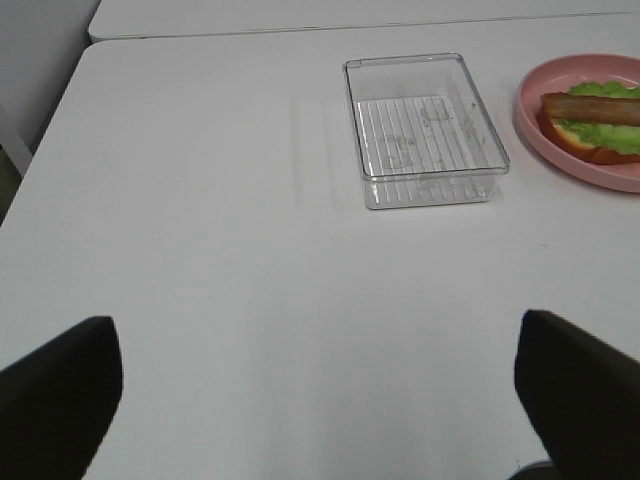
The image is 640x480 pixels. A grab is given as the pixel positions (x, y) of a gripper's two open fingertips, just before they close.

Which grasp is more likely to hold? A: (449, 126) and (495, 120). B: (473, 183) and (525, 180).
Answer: A

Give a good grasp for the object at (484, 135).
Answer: [[450, 129], [497, 125]]

